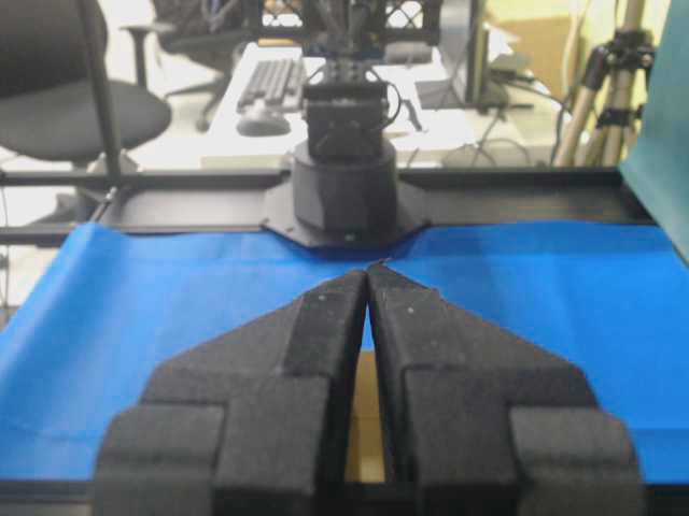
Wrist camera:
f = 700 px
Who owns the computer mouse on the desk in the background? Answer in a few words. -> I can't tell from the photo.
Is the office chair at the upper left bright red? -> No, it's dark grey or black.
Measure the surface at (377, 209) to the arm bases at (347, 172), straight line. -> roughly 6.1 cm
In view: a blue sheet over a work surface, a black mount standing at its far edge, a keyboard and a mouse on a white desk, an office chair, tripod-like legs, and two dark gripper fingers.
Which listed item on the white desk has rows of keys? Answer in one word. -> Keyboard
